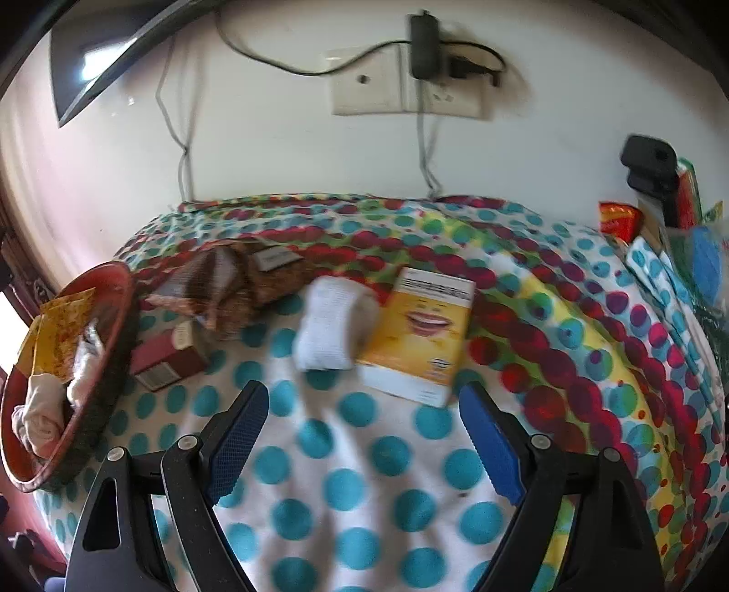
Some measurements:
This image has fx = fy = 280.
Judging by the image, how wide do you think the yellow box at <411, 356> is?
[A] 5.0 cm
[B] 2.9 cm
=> A
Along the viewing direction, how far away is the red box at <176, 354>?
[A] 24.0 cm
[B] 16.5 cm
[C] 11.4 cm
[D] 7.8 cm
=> B
